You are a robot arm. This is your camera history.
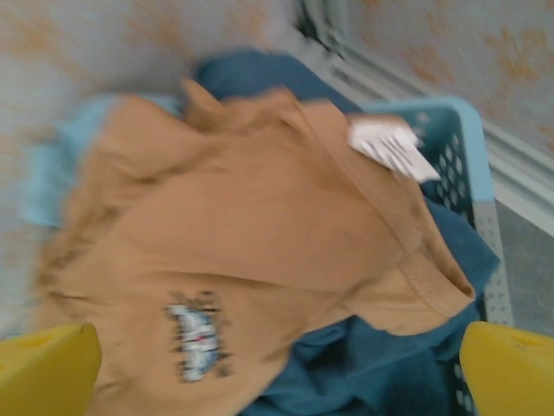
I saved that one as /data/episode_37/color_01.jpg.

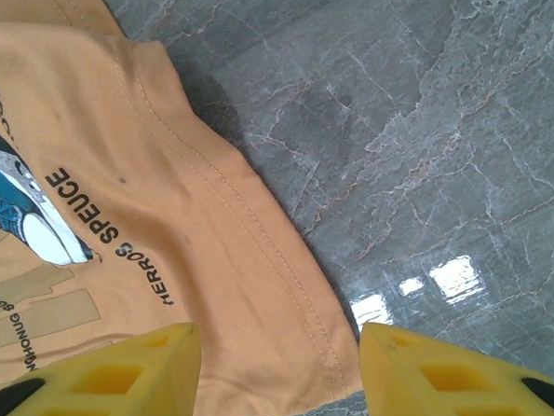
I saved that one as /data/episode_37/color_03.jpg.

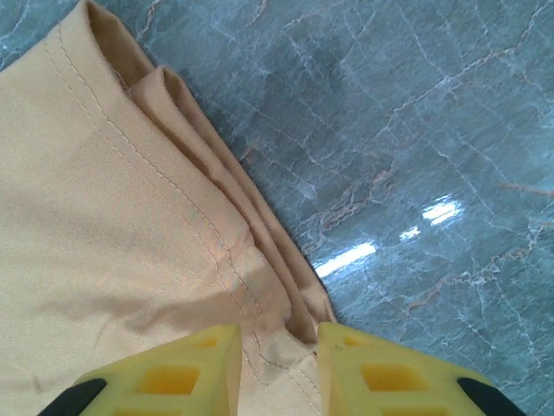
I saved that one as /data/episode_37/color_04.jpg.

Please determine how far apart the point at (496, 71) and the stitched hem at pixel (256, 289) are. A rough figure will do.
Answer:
It's about 4 inches.
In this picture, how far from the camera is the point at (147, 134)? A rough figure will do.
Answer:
4 inches from the camera.
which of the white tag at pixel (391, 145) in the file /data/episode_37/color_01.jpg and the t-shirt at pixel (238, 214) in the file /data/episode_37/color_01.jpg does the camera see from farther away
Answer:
the t-shirt
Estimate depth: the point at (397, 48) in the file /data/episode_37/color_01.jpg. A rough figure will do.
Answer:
The depth is 14 inches.
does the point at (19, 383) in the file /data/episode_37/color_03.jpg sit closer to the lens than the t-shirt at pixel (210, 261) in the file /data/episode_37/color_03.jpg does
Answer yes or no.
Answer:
yes
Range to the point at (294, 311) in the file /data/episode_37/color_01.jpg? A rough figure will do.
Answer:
The depth is 7 inches.
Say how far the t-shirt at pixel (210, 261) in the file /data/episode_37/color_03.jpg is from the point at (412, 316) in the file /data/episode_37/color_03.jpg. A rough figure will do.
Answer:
Approximately 4 inches.
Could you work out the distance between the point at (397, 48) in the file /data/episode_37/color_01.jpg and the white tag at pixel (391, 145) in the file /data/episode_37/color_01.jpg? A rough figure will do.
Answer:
That's roughly 10 inches.
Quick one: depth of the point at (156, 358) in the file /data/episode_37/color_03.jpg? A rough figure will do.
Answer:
About 3 inches.
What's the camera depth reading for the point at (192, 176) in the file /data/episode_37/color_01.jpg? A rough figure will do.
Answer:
It's roughly 7 inches from the lens.
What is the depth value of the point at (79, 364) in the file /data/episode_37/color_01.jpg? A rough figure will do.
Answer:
Looks like 3 inches.
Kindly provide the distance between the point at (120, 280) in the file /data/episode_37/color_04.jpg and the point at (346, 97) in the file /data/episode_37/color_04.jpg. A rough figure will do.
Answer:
Roughly 4 inches.
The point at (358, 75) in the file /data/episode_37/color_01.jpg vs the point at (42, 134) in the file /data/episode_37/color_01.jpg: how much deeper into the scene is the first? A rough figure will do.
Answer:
5 inches.
